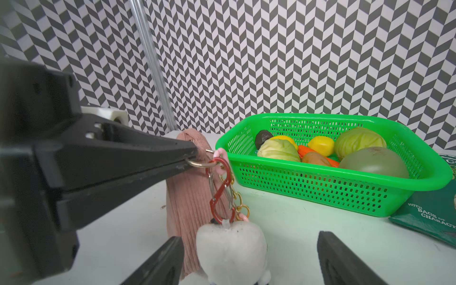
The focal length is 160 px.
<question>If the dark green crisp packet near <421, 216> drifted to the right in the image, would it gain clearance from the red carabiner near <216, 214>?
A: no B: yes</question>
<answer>B: yes</answer>
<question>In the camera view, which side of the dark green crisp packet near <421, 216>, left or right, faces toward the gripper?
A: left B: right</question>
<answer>A: left</answer>
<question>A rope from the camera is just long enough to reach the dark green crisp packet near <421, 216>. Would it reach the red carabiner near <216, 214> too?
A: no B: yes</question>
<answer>B: yes</answer>
